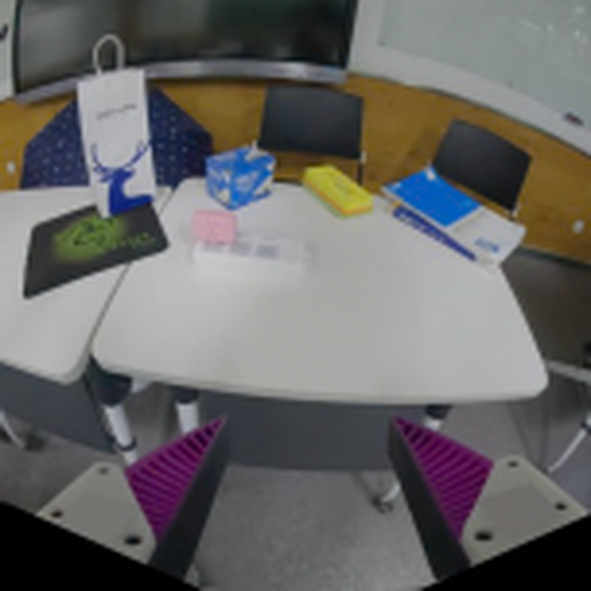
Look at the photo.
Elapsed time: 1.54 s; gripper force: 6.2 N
<question>Range to the blue box at (239, 176)?</question>
<answer>61.3cm</answer>
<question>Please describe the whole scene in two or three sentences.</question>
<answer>Two pale tables stand side by side in a room with black chairs, a dark screen and a wood-toned lower wall. On them are a bag, a dark mat and several colourful items, including blue, yellow and pink ones. Two gripper fingers with purple ridged pads appear at the bottom of the view.</answer>
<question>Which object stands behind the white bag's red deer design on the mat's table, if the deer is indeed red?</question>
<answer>The deer design on the white bag is blue, not red.</answer>
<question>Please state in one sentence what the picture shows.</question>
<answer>The picture shows a gripper's view of light-coloured tables holding several items, with chairs and a dark screen behind them.</answer>
<question>Point (546, 425) or the black mat at (91, 254), farther from camera?</question>
<answer>point (546, 425)</answer>
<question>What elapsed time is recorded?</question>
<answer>1.54 s</answer>
<question>The point at (452, 215) closer than the white paper bag at (118, 134)? Yes or no?</question>
<answer>no</answer>
